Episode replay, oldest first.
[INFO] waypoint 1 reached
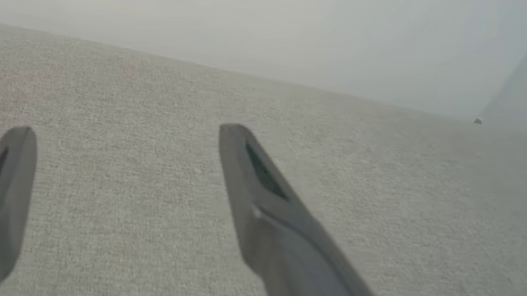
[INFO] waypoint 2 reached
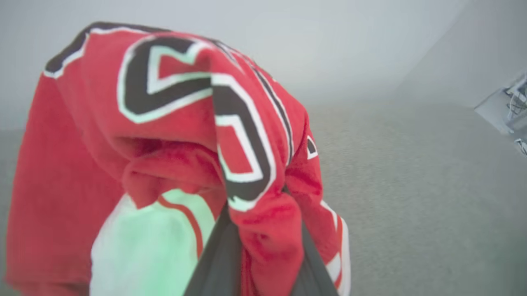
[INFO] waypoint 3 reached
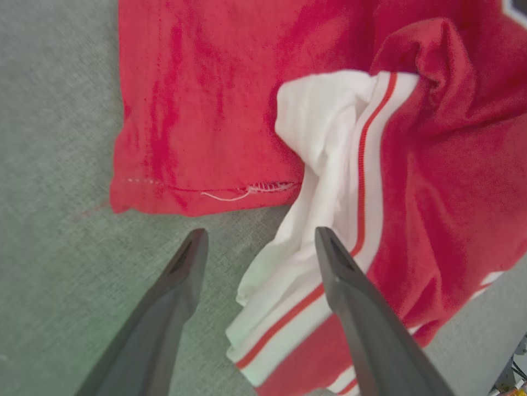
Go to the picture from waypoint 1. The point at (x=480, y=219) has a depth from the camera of 392mm.
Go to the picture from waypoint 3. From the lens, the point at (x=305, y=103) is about 146mm away.
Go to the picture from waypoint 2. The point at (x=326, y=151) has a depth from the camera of 309mm.
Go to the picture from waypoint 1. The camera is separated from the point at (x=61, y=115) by 302mm.
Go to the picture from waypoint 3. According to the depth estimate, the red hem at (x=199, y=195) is 145mm from the camera.
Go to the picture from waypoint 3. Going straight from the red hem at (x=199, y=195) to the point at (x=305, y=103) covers 76mm.
